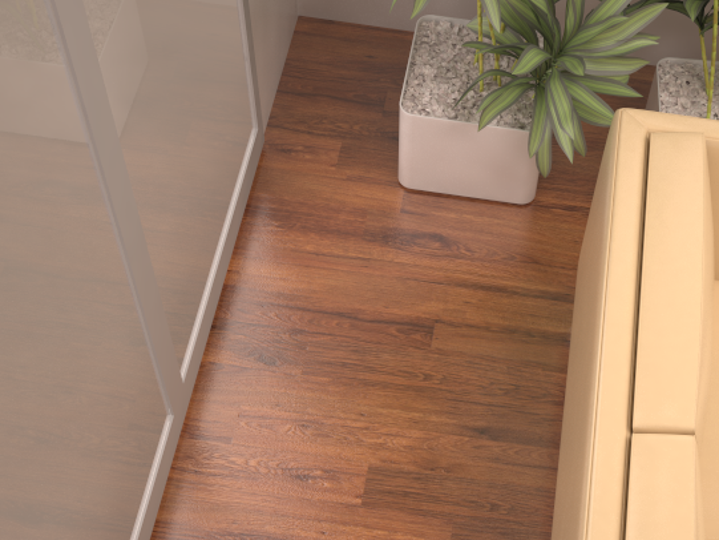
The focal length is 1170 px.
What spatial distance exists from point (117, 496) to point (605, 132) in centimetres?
202

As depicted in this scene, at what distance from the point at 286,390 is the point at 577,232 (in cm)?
103

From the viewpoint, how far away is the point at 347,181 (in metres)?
3.70

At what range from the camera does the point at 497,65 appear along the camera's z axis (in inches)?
136

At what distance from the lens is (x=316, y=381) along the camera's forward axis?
10.6 feet

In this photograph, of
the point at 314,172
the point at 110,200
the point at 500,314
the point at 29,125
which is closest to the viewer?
the point at 29,125

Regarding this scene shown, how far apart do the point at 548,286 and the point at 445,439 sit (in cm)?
61

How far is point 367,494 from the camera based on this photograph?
3.02 m

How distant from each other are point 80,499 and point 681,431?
1213mm

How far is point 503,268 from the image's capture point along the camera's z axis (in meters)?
3.49

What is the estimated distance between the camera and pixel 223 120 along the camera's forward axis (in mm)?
3269

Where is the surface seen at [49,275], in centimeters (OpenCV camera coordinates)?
(-54, 2, 214)

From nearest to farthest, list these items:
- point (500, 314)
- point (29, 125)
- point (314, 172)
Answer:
point (29, 125) < point (500, 314) < point (314, 172)

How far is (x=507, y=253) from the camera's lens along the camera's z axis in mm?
3523

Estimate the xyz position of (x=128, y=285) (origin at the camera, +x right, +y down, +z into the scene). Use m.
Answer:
(-0.49, 0.04, 2.59)

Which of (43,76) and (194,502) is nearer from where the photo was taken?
(43,76)

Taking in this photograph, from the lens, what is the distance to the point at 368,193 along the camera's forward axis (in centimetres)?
367

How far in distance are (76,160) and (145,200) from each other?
434 millimetres

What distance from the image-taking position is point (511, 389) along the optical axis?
127 inches

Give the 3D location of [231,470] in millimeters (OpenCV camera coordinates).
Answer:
(-335, 521, 3073)

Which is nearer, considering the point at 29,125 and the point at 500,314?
the point at 29,125

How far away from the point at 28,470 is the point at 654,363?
1192mm

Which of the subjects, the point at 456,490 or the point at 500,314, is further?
the point at 500,314
